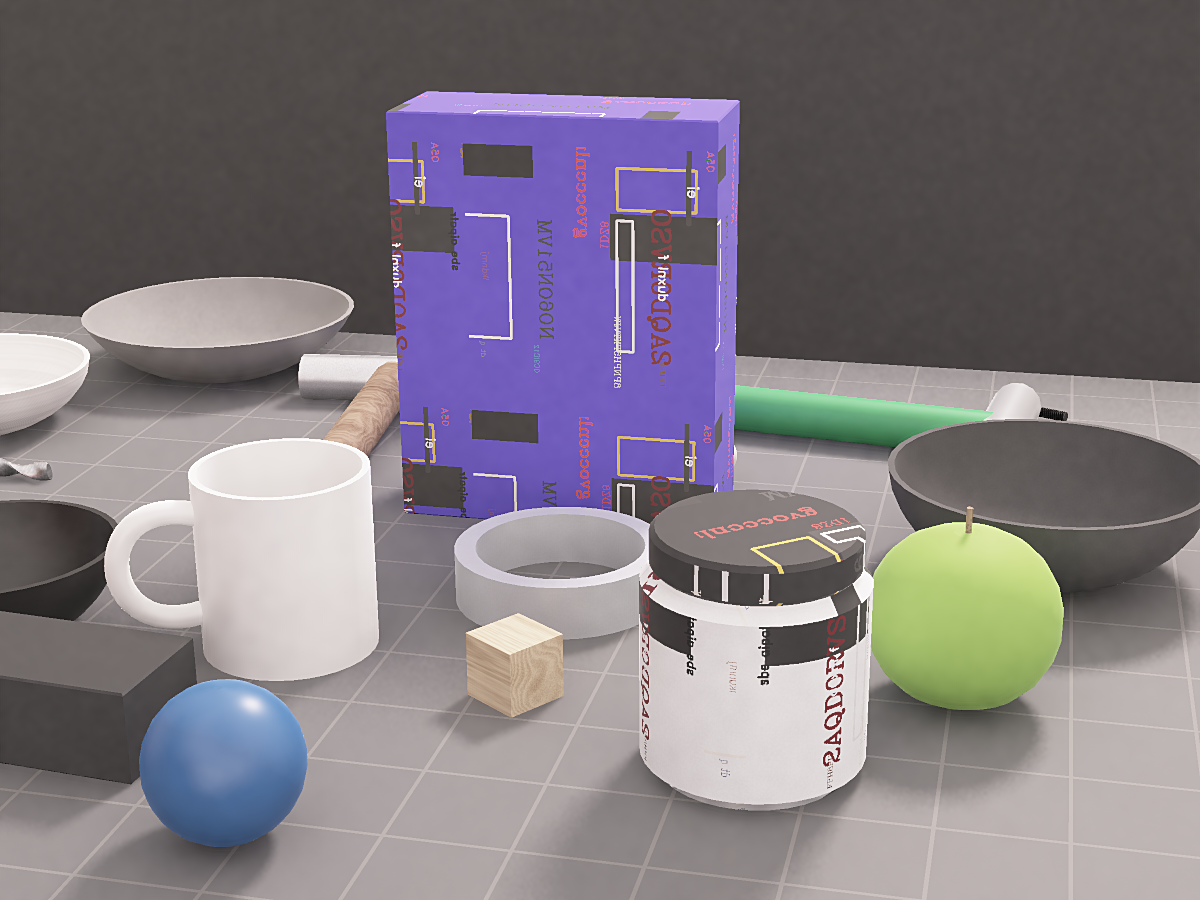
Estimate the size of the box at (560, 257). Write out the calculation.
Physical span: about 19.9 cm
Edges: (556, 506), (563, 95)
Apparent span = sqrt((563 - 556)^2 + (506 - 95)^2) = 411 px
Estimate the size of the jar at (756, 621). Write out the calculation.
Physical span: about 11.8 cm
Edges: (756, 490), (756, 810)
Apparent span = 810 - 490 = 320 px
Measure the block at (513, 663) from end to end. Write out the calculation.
Physical span: about 4.2 cm
Edges: (513, 615), (515, 715)
Apparent span = sqrt((515 - 513)^2 + (715 - 615)^2) = 100 px
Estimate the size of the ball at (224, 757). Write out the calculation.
Physical span: about 5.5 cm
Edges: (185, 838), (260, 687)
Apparent span = sqrt((260 - 185)^2 + (838 - 687)^2) = 169 px
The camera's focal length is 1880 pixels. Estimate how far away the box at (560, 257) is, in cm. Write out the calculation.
Depth = focal length * physical span / apparent span = 1880 * 19.9 / 411 = 91.0 cm
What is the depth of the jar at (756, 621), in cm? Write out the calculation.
Depth = focal length * physical span / apparent span = 1880 * 11.8 / 320 = 69.3 cm
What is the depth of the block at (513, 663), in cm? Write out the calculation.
Depth = focal length * physical span / apparent span = 1880 * 4.2 / 100 = 79.0 cm
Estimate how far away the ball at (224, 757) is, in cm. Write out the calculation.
Depth = focal length * physical span / apparent span = 1880 * 5.5 / 169 = 61.2 cm
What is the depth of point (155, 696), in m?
0.698
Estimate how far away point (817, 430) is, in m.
1.031
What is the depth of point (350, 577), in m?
0.769
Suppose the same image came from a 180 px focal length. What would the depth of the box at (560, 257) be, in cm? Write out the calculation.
Depth = focal length * physical span / apparent span = 180 * 19.9 / 411 = 8.7 cm
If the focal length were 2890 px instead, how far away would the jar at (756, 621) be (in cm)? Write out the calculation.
Depth = focal length * physical span / apparent span = 2890 * 11.8 / 320 = 106.6 cm
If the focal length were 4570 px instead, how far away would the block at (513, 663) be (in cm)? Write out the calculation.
Depth = focal length * physical span / apparent span = 4570 * 4.2 / 100 = 191.9 cm
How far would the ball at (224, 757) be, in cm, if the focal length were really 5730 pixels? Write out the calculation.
Depth = focal length * physical span / apparent span = 5730 * 5.5 / 169 = 186.5 cm
